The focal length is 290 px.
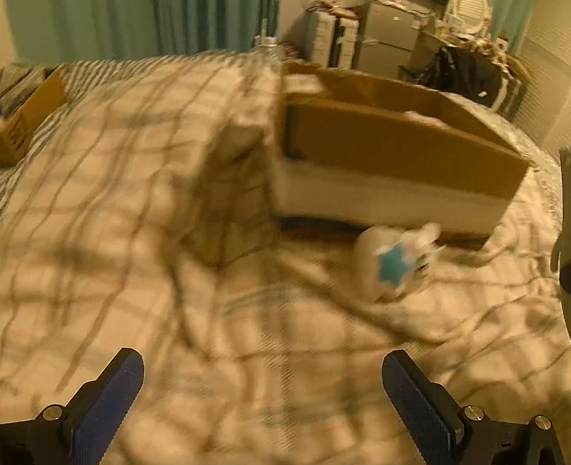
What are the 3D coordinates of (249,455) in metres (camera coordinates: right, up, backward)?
(-0.015, -0.103, -0.105)

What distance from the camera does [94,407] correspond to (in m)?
0.058

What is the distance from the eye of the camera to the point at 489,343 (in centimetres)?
17.9

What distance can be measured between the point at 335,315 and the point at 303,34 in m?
2.352

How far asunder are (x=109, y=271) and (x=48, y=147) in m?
0.224

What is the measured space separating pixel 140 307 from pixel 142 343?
0.092ft

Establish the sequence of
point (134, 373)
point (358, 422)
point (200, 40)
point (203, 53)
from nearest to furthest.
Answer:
1. point (134, 373)
2. point (358, 422)
3. point (203, 53)
4. point (200, 40)

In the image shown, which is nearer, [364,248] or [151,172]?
[364,248]

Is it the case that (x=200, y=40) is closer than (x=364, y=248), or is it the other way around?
(x=364, y=248)

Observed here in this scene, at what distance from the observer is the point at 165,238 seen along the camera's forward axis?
0.227 m

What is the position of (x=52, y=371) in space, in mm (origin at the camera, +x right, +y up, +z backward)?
(-141, -80, -118)

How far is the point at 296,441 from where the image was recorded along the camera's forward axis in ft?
0.485

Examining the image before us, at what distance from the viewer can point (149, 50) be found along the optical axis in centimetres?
167.0

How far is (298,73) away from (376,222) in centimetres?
20.3

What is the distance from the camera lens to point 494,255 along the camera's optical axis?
25.7 centimetres

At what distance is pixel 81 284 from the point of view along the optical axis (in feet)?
0.588

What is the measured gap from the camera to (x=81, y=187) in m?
0.221

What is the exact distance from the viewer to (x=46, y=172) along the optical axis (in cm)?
23.6

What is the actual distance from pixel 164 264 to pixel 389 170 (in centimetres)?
18.3

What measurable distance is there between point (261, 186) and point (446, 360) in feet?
0.768

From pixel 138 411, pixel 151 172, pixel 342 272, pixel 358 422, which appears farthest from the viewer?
pixel 151 172

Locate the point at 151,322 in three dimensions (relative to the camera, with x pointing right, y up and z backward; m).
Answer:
(-0.093, -0.061, -0.180)
